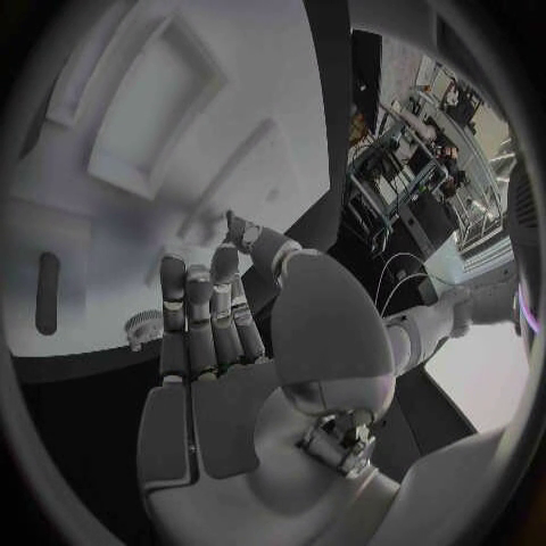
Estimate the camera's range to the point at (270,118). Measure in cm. From the viewpoint of this photo, the point at (270,118) is 9.1 centimetres away.
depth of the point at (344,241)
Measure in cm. From the lens, the point at (344,241) is about 262.2 centimetres away.
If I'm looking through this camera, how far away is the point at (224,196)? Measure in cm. The distance between the lens and the point at (224,196) is 11.9 centimetres.
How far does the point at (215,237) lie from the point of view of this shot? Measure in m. The distance between the lens and the point at (215,237) is 0.152 metres.
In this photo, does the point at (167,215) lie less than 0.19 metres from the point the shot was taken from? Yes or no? yes
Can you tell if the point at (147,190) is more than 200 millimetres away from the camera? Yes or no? no
